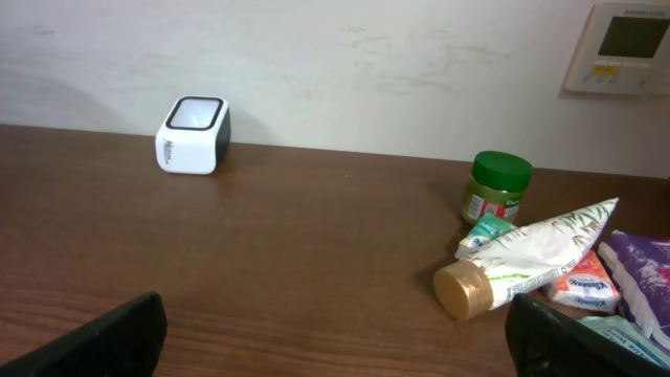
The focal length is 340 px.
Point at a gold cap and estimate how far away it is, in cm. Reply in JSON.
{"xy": [464, 292], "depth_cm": 28.4}
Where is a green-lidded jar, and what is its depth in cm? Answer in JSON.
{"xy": [500, 173], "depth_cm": 39.3}
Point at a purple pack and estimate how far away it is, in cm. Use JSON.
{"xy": [633, 254], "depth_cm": 32.1}
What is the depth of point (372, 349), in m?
0.277
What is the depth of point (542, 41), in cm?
51.6
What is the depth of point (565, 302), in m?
0.322
